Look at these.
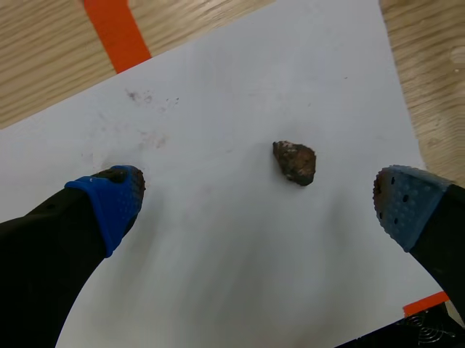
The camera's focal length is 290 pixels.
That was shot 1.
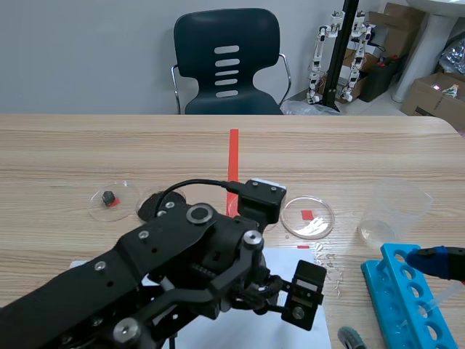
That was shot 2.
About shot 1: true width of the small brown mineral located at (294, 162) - 19 millimeters.
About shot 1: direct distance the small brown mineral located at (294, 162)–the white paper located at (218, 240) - 65 millimeters.
